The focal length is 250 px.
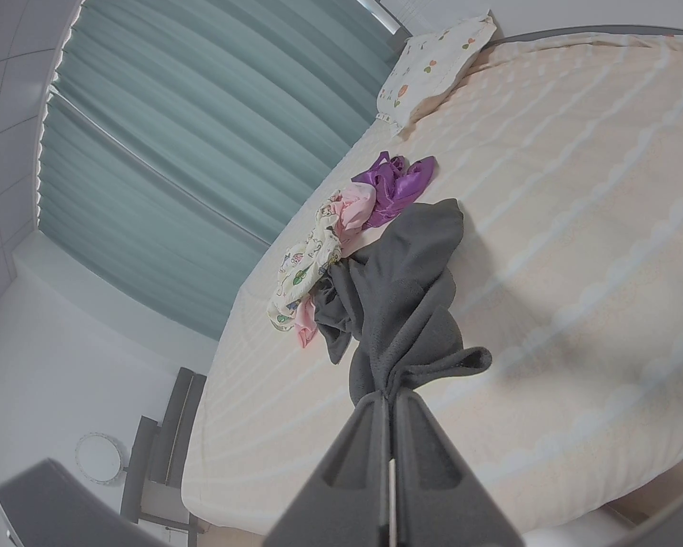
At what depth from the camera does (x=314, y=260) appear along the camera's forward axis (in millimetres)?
494

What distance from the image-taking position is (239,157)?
1.583 m

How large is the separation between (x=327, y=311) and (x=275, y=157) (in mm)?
1512

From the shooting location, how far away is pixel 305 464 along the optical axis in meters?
0.319

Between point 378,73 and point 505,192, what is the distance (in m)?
1.545

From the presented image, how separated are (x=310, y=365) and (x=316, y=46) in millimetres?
1681

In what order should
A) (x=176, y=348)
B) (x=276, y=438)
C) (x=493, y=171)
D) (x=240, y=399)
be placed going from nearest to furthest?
(x=493, y=171)
(x=276, y=438)
(x=240, y=399)
(x=176, y=348)

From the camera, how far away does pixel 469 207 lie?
0.984 ft

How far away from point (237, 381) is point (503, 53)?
124.8cm

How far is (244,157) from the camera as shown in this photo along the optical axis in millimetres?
1585

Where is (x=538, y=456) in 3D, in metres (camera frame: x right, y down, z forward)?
(0.132, 0.133, 0.114)

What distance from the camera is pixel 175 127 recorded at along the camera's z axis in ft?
4.631

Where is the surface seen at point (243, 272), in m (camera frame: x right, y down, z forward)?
(-0.895, -0.008, 2.220)

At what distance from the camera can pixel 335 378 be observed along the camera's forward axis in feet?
1.204

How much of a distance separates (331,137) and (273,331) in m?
1.345

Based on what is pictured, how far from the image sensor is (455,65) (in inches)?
19.21

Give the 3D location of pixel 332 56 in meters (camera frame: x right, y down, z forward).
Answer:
(-0.109, -1.308, 1.202)

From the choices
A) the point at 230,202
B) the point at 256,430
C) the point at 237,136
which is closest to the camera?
the point at 256,430

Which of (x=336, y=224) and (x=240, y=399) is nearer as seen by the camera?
(x=336, y=224)

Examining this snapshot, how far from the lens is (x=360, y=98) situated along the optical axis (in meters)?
1.368

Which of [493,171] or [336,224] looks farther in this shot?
[336,224]

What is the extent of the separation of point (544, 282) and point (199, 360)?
3.169 m

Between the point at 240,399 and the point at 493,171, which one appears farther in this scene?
the point at 240,399
